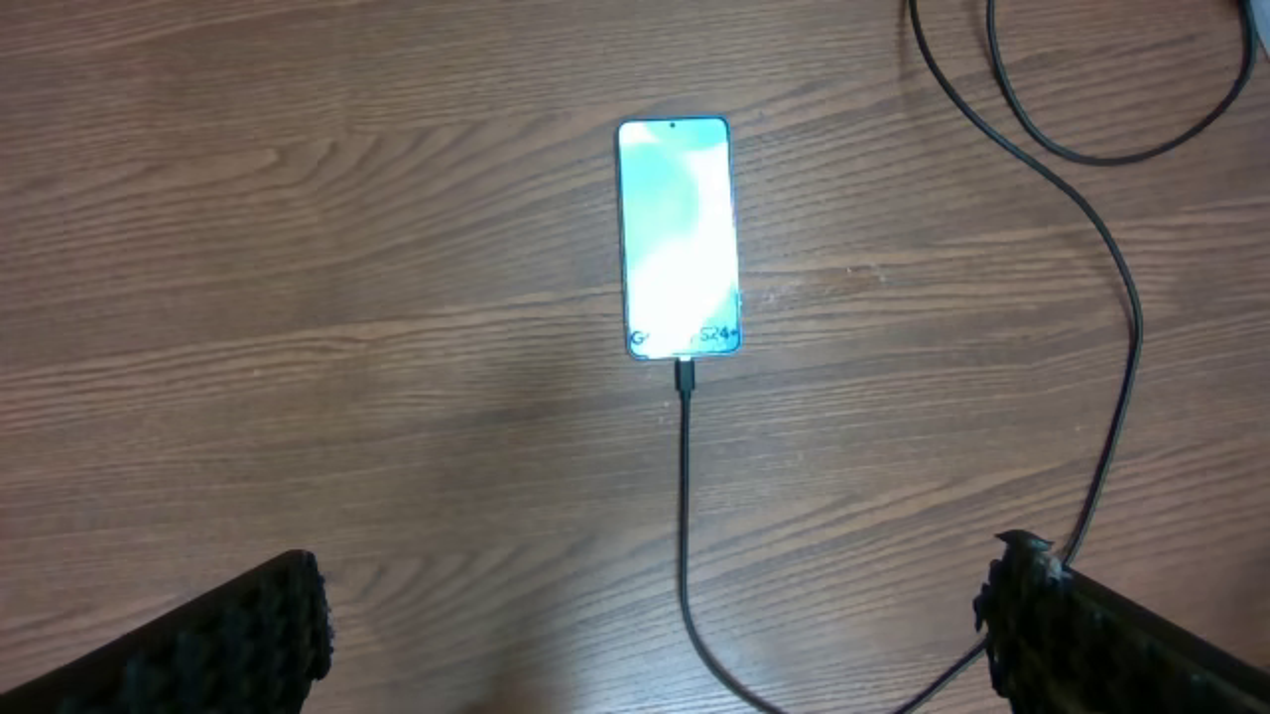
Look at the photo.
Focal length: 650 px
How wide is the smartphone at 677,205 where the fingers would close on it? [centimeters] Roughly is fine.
7 cm
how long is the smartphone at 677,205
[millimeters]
159 mm
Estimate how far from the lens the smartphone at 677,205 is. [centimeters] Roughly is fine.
42 cm
